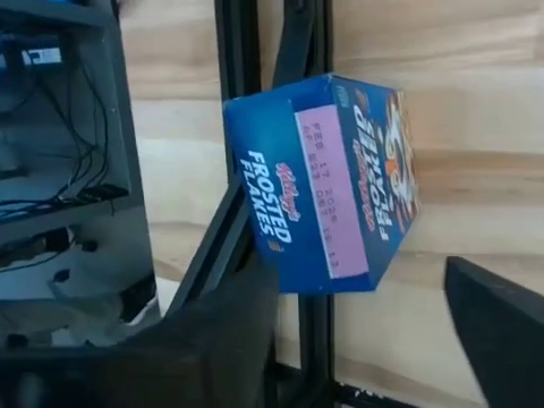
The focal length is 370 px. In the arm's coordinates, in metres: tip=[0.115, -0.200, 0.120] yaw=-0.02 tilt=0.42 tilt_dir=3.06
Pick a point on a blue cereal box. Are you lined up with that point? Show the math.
Blue cereal box: pixel (325, 180)
Going straight down, the gripper lands at: (386, 239)
Error right in the picture ≈ -0.019 m
Error up in the picture ≈ 0.022 m
Picture right, in the arm's axes = (cos(yaw), sin(yaw)) = (cos(-0.02), sin(-0.02)) = (1.000, -0.020)
Picture up, in the arm's axes = (-sin(yaw), cos(yaw)) = (0.020, 1.000)
Move = error right · picture right + error up · picture up = -0.019 · (1.000, -0.020) + 0.022 · (0.020, 1.000) = (-0.019, 0.022) m
Target = tip + move = (0.115, -0.200) + (-0.019, 0.022) = (0.096, -0.178) m
Distance to move = √((-0.019)² + 0.022²) = 0.029 m
Lined up (within 0.02 m)? 0.029 ≥ 0.02, so no
